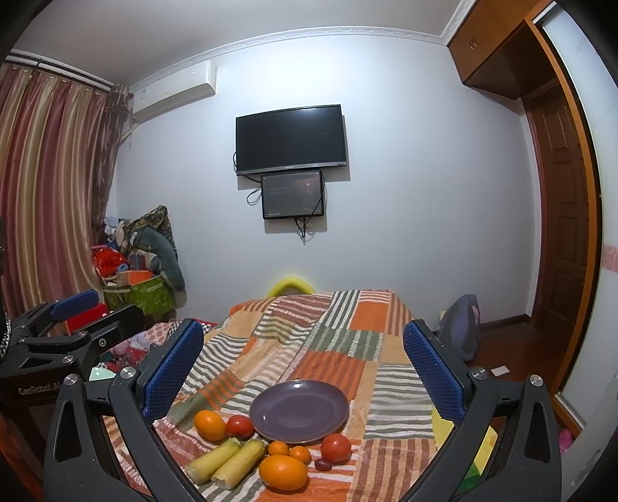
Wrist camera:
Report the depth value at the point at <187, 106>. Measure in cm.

Its depth is about 152 cm.

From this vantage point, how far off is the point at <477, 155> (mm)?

Its depth is about 1294 mm.

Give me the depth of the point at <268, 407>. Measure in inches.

It's roughly 16 in from the lens.

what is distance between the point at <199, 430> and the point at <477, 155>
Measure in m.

My estimate is 2.06 m.

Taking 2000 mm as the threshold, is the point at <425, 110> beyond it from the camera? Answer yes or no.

no

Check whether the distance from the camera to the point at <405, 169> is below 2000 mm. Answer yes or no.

yes

